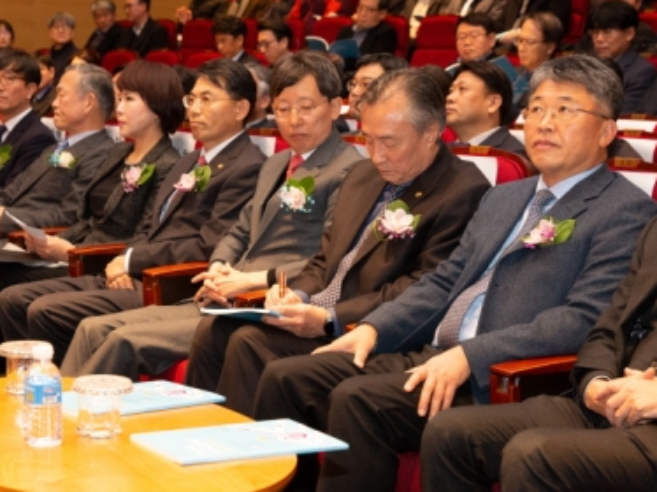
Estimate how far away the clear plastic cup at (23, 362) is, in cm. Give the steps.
Opposite edges: (0, 352), (53, 352)
True size ≈ 10.7 cm
Size in pixels = 53 − 0 = 53 px
Focal length ≈ 1360 px
Distance from the camera = focal length × true size / size in pixels = 1360 × 10.7 / 53 = 274.6 cm
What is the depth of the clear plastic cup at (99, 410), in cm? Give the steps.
Opposite edges: (102, 374), (102, 438)
True size ≈ 10.5 cm
Size in pixels = 438 − 374 = 64 px
Distance from the camera = focal length × true size / size in pixels = 1360 × 10.5 / 64 = 223.1 cm
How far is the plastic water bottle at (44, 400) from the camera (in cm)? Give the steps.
Opposite edges: (42, 341), (42, 447)
True size ≈ 17.0 cm
Size in pixels = 447 − 341 = 106 px
Distance from the camera = focal length × true size / size in pixels = 1360 × 17.0 / 106 = 218.1 cm
